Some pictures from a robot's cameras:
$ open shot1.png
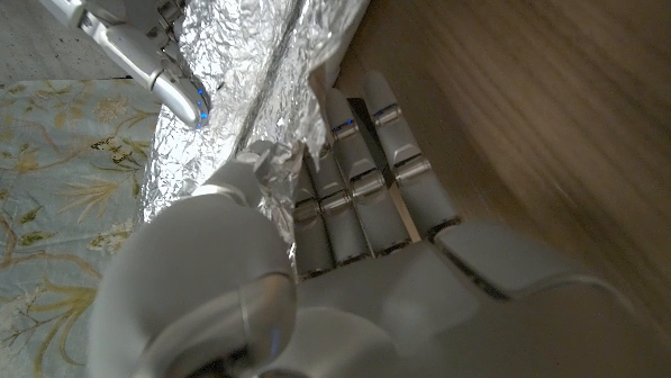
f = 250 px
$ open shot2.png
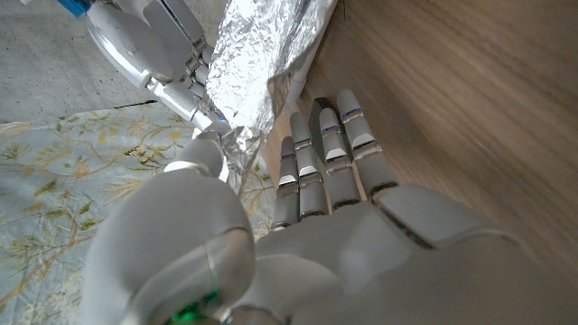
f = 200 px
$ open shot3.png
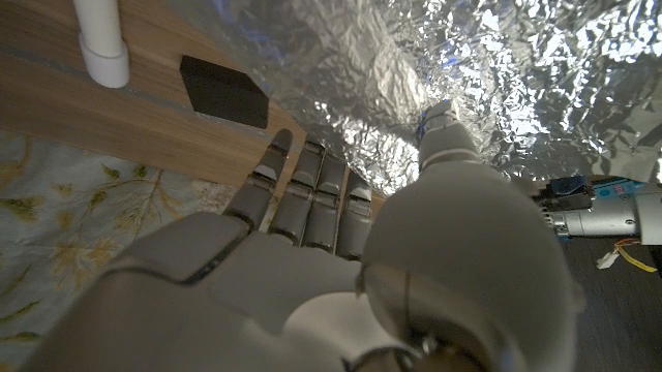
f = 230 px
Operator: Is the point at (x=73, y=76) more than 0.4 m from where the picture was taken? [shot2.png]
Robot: Yes
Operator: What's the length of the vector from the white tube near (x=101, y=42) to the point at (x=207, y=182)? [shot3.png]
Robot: 0.374 m
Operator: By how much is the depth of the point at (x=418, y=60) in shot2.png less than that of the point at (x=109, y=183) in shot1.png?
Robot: 0.314 m
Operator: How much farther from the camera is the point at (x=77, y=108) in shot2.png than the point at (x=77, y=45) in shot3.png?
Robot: 0.525 m
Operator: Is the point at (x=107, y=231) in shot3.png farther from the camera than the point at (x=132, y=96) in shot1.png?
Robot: No
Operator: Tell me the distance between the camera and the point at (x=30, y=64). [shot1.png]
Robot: 0.652 m
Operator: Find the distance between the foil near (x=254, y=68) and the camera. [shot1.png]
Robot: 0.138 m
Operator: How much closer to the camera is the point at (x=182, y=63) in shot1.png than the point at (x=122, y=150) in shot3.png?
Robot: 0.303 m
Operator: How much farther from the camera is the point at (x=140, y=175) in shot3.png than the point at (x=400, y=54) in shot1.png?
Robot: 0.282 m
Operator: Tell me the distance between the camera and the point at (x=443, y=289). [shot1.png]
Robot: 0.062 m
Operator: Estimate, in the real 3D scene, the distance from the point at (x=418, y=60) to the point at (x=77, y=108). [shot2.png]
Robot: 1.106 m
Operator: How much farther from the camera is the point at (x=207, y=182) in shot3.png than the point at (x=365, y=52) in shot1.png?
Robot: 0.290 m
